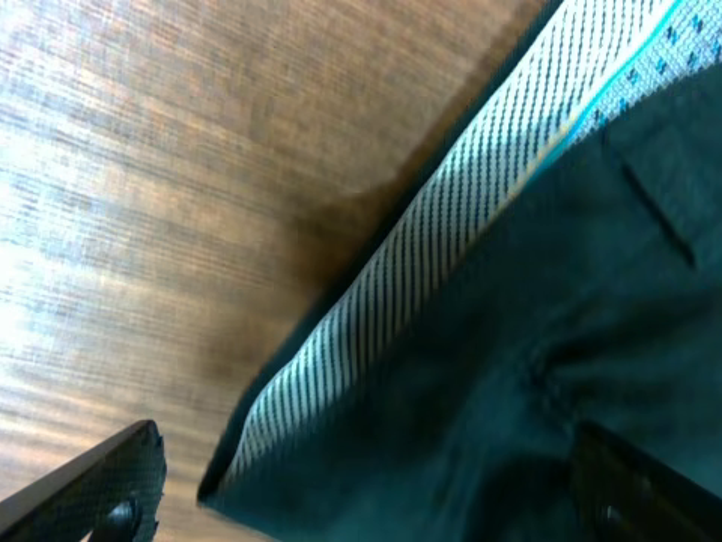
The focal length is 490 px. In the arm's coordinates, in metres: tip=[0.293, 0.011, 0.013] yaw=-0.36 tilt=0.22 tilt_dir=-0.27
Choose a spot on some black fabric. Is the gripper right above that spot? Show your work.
Black fabric: at (638, 310)
Where the gripper would land: (346, 375)
Offset right in the image ≈ 0.078 m
Offset up in the image ≈ 0.009 m
Image right, in the arm's axes = (cos(yaw), sin(yaw)) = (cos(-0.36), sin(-0.36)) = (0.936, -0.352)
Image up, in the arm's axes = (-sin(yaw), cos(yaw)) = (0.352, 0.936)
Move = offset right × image right + offset up × image up = 0.078 × (0.936, -0.352) + 0.009 × (0.352, 0.936) = (0.076, -0.019) m
Target = tip + move = (0.293, 0.011) + (0.076, -0.019) = (0.369, -0.008) m
Length of the move = √(0.076² + (-0.019)²) = 0.078 m
Lined up (within 0.02 m)? 0.078 ≥ 0.02, so no
